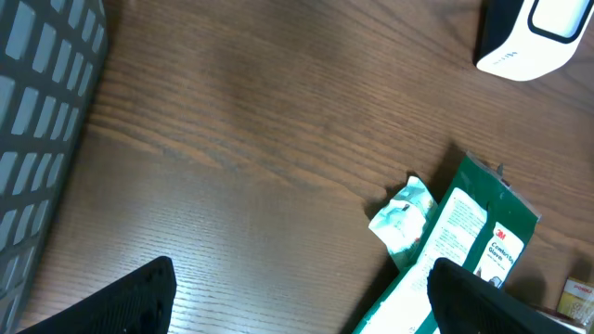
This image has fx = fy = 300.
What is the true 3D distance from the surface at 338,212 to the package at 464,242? 13.7 cm
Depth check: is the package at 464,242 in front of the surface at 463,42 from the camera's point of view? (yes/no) Yes
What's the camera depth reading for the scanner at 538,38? 32.4 cm
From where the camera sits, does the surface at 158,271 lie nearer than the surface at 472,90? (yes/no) Yes
